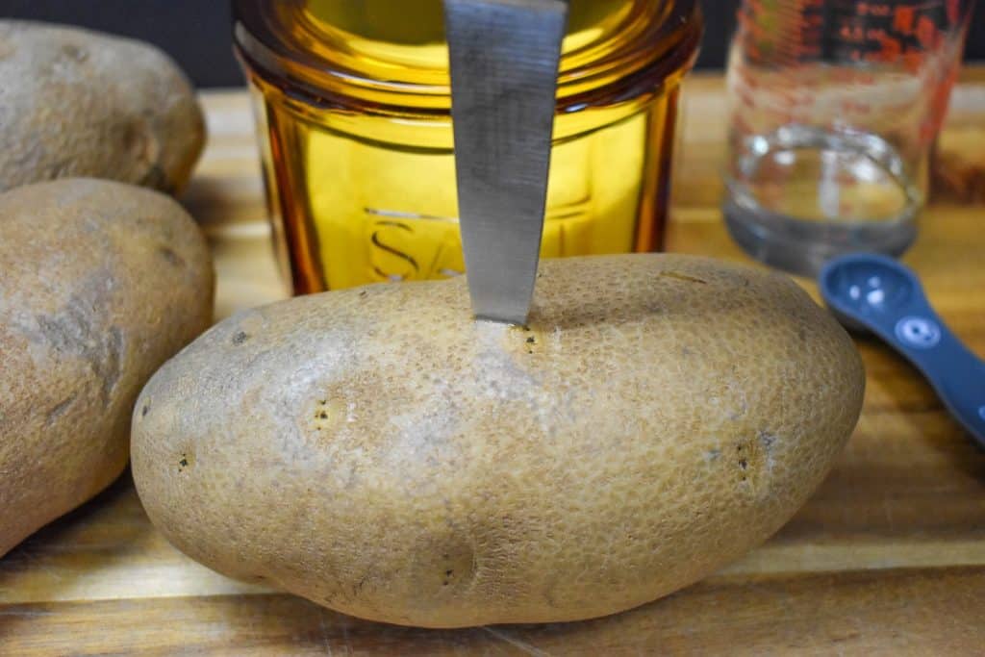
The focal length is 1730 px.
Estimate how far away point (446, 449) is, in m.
0.293
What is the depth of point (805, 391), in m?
0.303
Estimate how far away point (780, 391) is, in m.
0.301
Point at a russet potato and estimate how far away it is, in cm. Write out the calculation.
Position in the image: (501, 442)
Opposite edges: (137, 476), (861, 402)
Apparent size = sqrt((861 - 137)**2 + (476 - 402)**2) = 728 px
True size ~ 12.6 cm
Depth = focal length * true size / apparent size = 1730 * 12.6 / 728 = 29.9 cm
